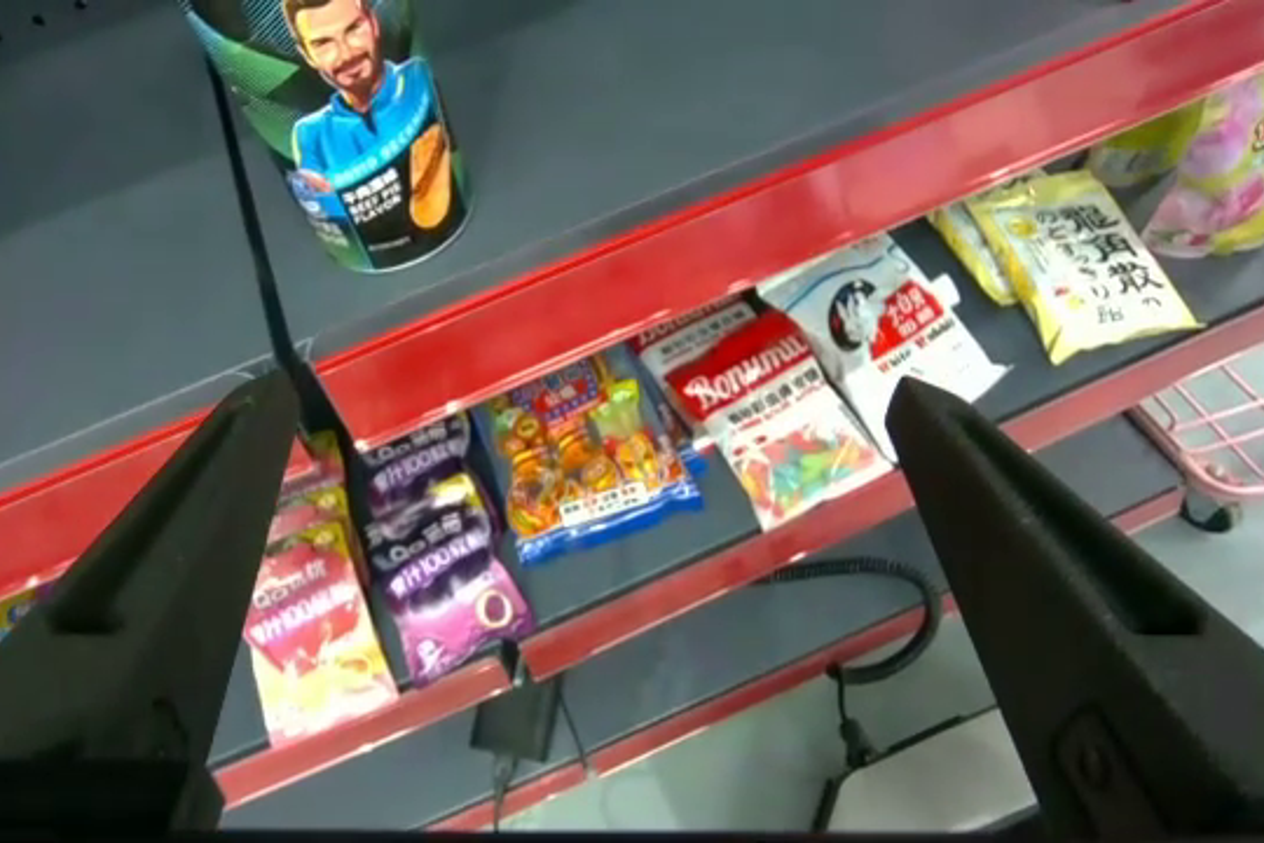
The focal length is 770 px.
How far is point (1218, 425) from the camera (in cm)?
104.8
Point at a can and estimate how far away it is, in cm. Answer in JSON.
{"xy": [319, 62], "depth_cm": 22.2}
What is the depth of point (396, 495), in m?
0.70
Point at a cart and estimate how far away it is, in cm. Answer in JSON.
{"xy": [1213, 420], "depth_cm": 104.7}
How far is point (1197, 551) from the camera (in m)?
1.06
